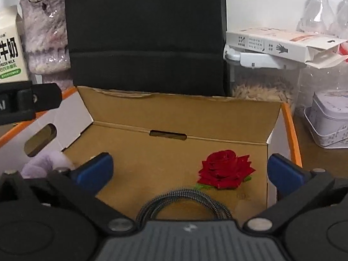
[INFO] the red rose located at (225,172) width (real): 0.064 meters
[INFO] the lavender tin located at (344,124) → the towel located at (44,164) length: 0.388 meters
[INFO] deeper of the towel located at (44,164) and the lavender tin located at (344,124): The lavender tin
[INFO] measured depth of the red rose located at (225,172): 0.249 meters
